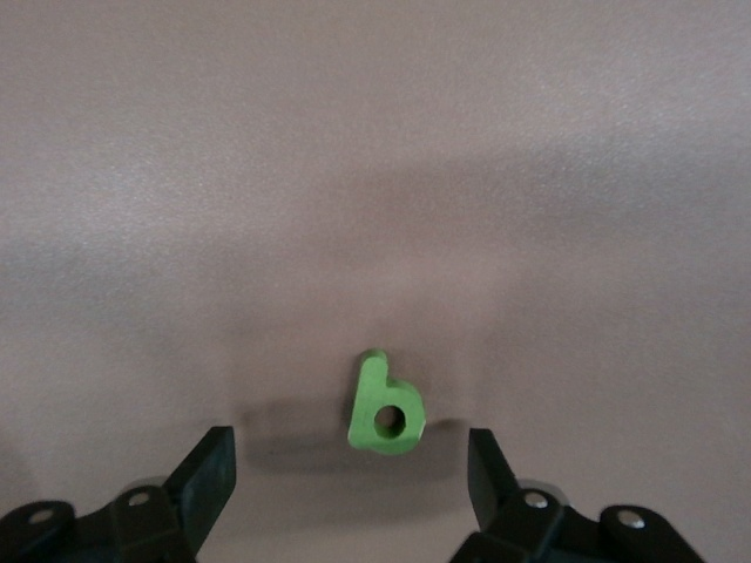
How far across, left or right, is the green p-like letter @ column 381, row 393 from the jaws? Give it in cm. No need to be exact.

right 1 centimetre

